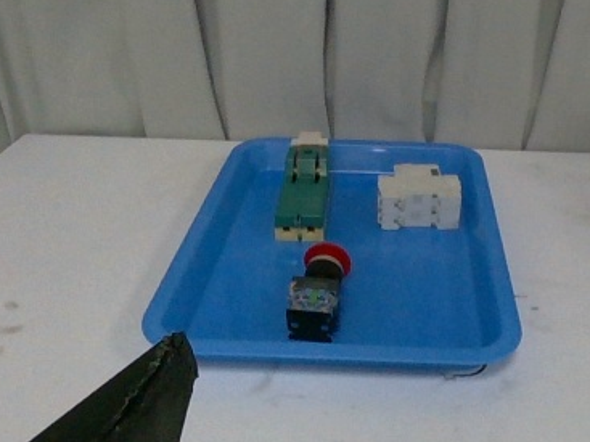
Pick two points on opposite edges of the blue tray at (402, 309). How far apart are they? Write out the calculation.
True size ~ 26.1 cm
Opposite edges: (182, 244), (506, 263)
Size in pixels = sqrt((506 - 182)**2 + (263 - 244)**2) = 325 px
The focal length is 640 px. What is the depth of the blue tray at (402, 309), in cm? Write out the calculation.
Depth = focal length * true size / size in pixels = 640 * 26.1 / 325 = 51.4 cm
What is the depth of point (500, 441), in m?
0.40
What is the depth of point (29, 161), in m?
0.71
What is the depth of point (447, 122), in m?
0.71
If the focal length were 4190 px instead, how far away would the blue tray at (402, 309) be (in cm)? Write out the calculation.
Depth = focal length * true size / size in pixels = 4190 * 26.1 / 325 = 336.5 cm
